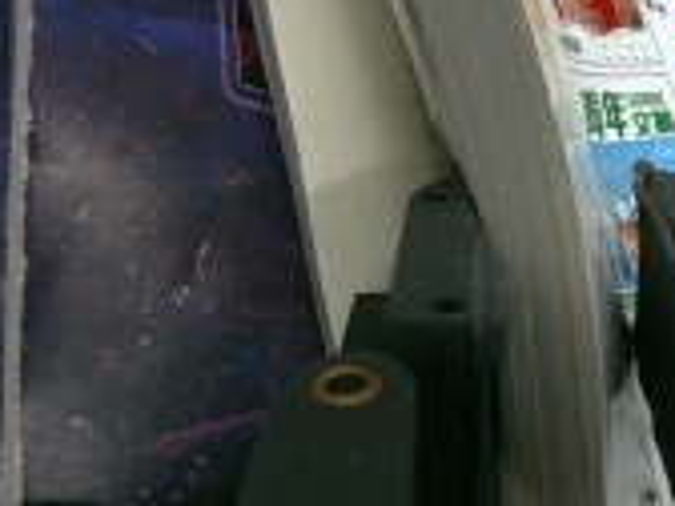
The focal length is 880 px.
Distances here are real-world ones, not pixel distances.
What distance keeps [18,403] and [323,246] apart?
3.5cm

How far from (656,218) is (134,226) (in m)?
0.06

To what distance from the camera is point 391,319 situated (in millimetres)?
75

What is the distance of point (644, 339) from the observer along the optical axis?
0.285 ft

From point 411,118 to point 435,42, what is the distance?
1.1 cm

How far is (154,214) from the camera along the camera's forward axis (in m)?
0.11

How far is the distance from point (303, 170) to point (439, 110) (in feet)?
0.06

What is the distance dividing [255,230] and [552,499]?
1.97 inches

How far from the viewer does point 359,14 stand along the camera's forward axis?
0.11 m

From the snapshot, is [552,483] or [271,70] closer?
[552,483]

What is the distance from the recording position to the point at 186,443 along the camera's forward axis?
102mm

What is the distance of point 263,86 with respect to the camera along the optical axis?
0.11 m

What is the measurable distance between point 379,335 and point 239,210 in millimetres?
42

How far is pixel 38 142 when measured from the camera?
107 millimetres

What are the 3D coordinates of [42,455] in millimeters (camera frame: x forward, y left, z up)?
(97, 29, -20)

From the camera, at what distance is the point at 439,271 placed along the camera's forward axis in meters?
0.08

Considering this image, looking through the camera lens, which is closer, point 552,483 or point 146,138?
point 552,483

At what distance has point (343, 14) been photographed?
10.8 cm

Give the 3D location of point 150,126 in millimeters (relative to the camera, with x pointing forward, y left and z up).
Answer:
(113, 23, 16)

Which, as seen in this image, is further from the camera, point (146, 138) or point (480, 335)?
point (146, 138)

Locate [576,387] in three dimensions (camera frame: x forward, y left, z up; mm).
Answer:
(85, -24, -13)
